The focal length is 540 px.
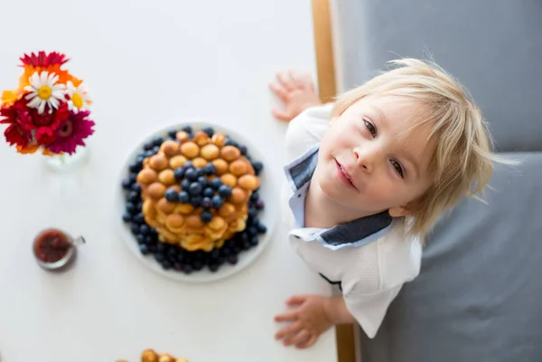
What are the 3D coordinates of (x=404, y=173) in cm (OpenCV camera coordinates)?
(19, -1, 76)

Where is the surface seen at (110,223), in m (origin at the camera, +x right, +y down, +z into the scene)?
(-0.30, 0.08, 1.00)

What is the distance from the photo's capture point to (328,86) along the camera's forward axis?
1450 millimetres

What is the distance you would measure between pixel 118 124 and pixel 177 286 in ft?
1.09

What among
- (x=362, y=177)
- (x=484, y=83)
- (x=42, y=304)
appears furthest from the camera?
(x=484, y=83)

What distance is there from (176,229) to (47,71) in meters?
0.31

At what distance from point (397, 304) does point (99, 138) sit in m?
0.65

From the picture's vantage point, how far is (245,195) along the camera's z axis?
91 cm

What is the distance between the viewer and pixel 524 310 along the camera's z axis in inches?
40.1

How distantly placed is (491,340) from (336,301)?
0.98ft

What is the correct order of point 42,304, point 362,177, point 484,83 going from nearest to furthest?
1. point 362,177
2. point 42,304
3. point 484,83

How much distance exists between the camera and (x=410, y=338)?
1010 mm

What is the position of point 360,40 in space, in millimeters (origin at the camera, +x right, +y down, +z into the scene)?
(193, -302, 1157)

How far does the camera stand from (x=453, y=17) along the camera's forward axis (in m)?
1.16

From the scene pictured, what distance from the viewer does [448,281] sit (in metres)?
1.03

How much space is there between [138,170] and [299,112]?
1.06 feet

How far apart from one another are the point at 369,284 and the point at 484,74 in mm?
548

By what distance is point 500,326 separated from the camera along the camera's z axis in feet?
3.32

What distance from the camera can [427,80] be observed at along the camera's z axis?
0.76 metres

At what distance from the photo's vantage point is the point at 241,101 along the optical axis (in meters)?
1.08

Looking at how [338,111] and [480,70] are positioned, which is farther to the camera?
[480,70]

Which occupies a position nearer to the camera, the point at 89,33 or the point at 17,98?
the point at 17,98

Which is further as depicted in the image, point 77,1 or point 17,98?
point 77,1
